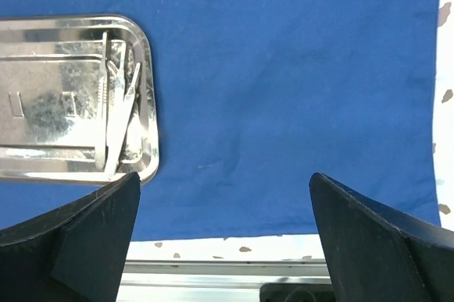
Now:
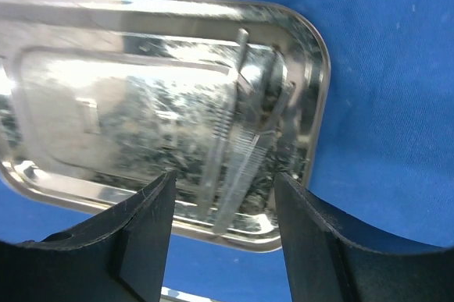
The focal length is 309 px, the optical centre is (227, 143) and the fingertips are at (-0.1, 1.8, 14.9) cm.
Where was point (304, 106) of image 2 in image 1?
[146, 74]
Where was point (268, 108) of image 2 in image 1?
[128, 79]
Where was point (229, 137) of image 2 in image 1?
[108, 102]
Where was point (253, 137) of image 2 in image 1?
[123, 99]
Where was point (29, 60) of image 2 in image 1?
out of view
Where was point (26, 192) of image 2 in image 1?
out of view
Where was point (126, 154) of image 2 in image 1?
[43, 127]
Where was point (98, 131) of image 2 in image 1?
[22, 114]
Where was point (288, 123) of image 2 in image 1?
[140, 86]
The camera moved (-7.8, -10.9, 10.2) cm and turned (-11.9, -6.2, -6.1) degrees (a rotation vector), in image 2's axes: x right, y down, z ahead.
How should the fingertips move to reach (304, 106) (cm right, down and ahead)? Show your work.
Match in image 1: (146, 74)
Lens distortion: small
Without the rotation = (146, 74) rotated by (11.9, 6.2, 6.1) degrees = (188, -2)
Shift in x = 188 - 304 = -116 px
Pixels from centre = 188 - 227 = -39 px
Depth = (focal length · move right - pixels from centre · move ahead) / shift = (309 · (-7.8) - (-39) · 10.2) / (-116) = (-2410.2 - (-397.8)) / (-116) = -2012.4 / (-116) = 17.3 cm
Right of the camera = (x - centre x) · depth / focal length = (304 - 227) · 17.3 / 309 = 4.3 cm
Down from the camera = (y - centre y) · depth / focal length = (106 - 143) · 17.3 / 309 = -2.1 cm
Offset = (right, down, depth) - fingertips = (4.3, -2.1, 17.3) - (-0.1, 1.8, 14.9) = (4.4, -3.9, 2.4) cm
Between the fingers? no
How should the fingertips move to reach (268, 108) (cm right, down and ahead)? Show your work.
Match in image 1: (128, 79)
Lens distortion: small
Without the rotation = (128, 79) rotated by (11.9, 6.2, 6.1) degrees = (169, 2)
Shift in y = 2 - 108 = -106 px
Pixels from centre = 2 - 143 = -141 px
Depth = (focal length · move down - pixels from centre · move ahead) / shift = (309 · (-10.9) - (-141) · 10.2) / (-106) = (-3368.1 - (-1438.2)) / (-106) = -1929.9 / (-106) = 18.2 cm
Right of the camera = (x - centre x) · depth / focal length = (268 - 227) · 18.2 / 309 = 2.4 cm
Down from the camera = (y - centre y) · depth / focal length = (108 - 143) · 18.2 / 309 = -2.1 cm
Offset = (right, down, depth) - fingertips = (2.4, -2.1, 18.2) - (-0.1, 1.8, 14.9) = (2.5, -3.9, 3.3) cm
Between the fingers? no
